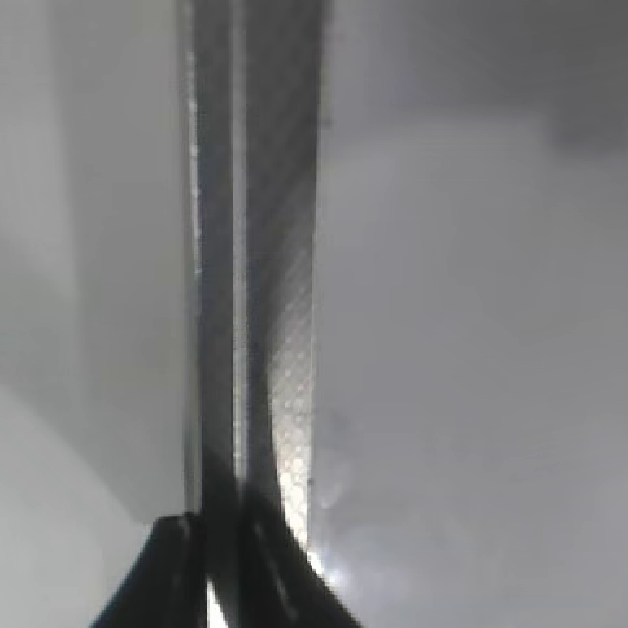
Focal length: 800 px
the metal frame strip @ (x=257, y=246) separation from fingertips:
0.05 meters
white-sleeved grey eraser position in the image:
not in view
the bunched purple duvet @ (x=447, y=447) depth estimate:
no bunched purple duvet in this image
